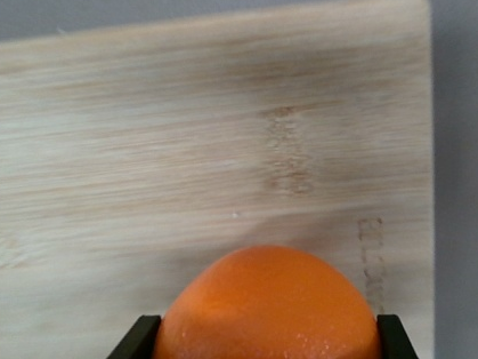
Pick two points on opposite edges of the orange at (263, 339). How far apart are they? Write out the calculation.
Actual size ≈ 6.7 cm
Endpoints: (156, 339), (378, 339)
Size in pixels = 378 − 156 = 222 px
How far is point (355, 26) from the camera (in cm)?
15.3
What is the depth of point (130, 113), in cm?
16.5
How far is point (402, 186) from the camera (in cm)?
17.5
